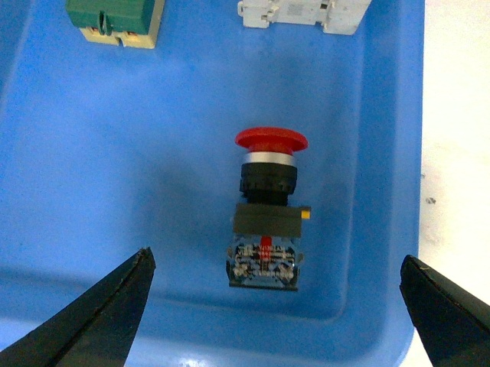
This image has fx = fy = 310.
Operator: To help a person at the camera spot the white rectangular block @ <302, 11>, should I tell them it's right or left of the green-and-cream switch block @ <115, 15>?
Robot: right
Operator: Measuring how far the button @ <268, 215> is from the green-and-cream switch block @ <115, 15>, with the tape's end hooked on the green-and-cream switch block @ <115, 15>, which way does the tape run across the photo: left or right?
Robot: right
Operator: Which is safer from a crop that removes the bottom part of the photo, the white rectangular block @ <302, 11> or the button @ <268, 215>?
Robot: the white rectangular block
